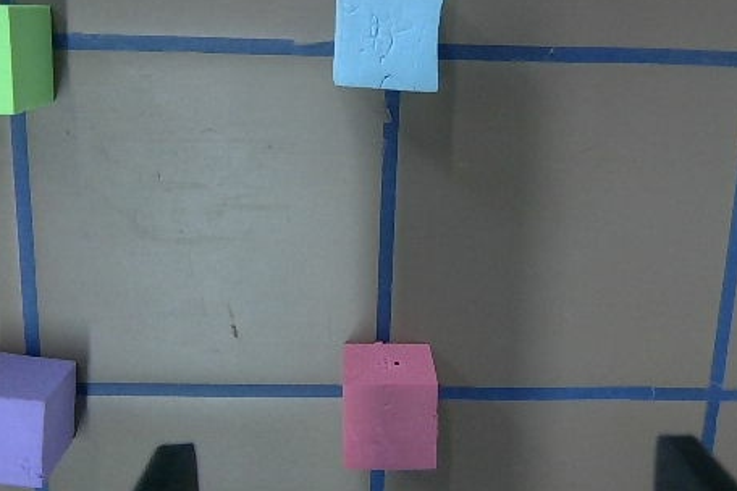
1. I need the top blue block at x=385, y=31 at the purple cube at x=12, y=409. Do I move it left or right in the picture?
Left.
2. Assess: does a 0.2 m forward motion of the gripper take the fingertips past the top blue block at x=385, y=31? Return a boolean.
False
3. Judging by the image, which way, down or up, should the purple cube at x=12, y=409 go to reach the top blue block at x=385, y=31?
Up.
